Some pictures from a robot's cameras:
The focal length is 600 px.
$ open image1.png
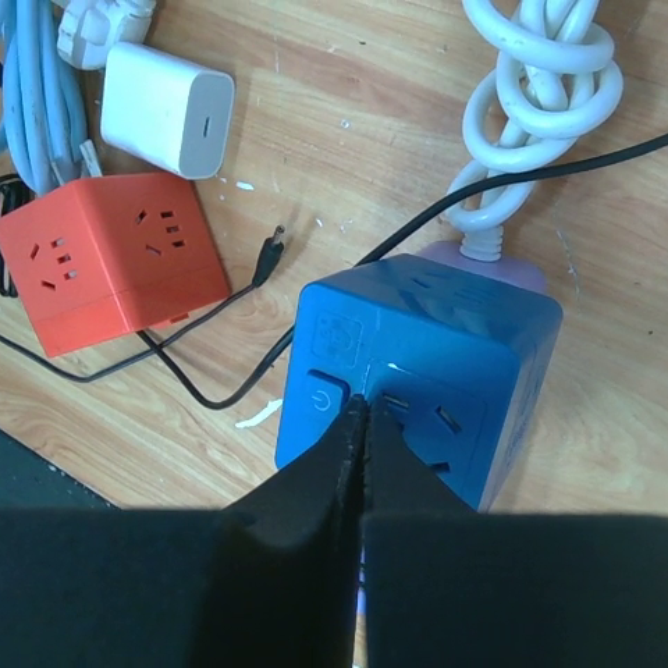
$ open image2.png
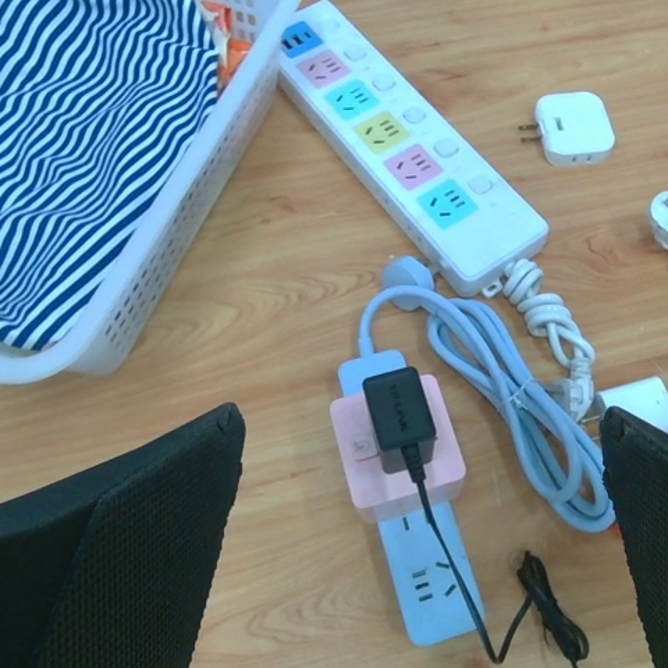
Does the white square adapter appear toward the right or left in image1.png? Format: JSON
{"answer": "left"}
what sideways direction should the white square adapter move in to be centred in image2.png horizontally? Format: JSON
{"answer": "left"}
